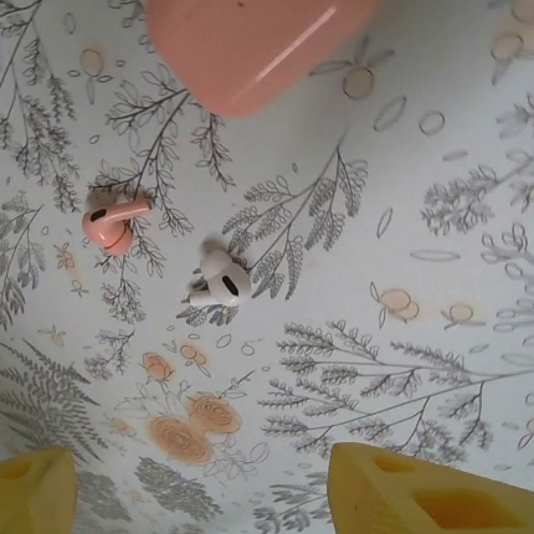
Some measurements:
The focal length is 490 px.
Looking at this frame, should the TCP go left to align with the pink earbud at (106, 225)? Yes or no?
yes

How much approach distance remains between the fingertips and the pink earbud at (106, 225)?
4.4 in

